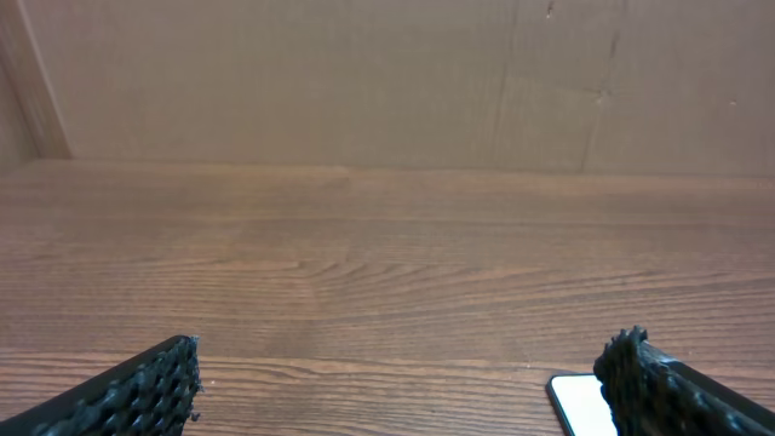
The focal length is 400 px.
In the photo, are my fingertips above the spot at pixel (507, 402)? yes
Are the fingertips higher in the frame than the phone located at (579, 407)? yes
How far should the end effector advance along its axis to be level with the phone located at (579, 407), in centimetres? 10.8 centimetres
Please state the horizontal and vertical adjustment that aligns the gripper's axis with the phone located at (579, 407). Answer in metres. right by 0.128 metres / down by 0.155 metres
